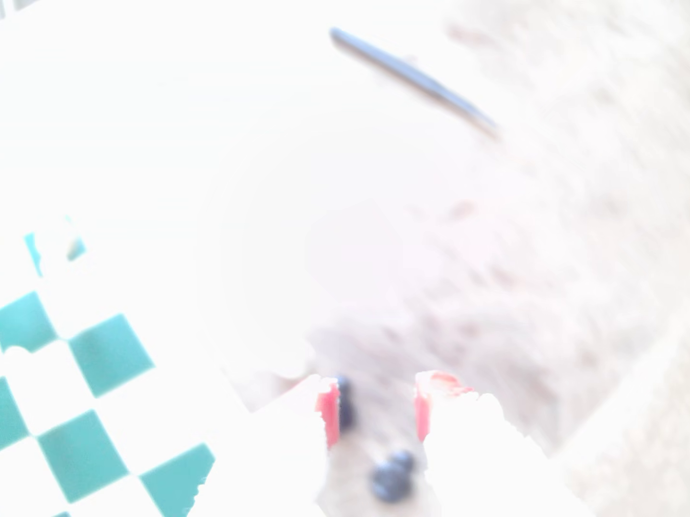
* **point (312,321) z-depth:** 0.28 meters
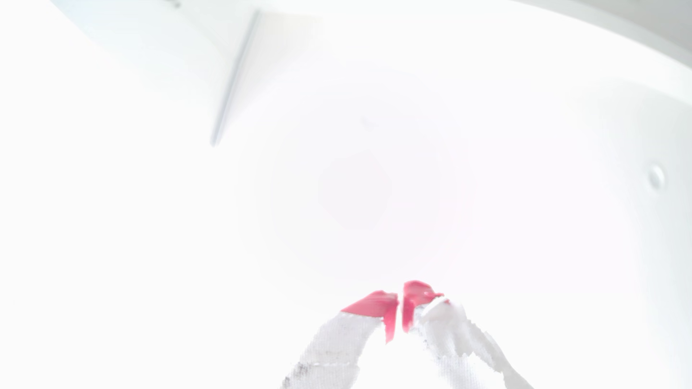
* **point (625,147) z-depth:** 0.19 meters
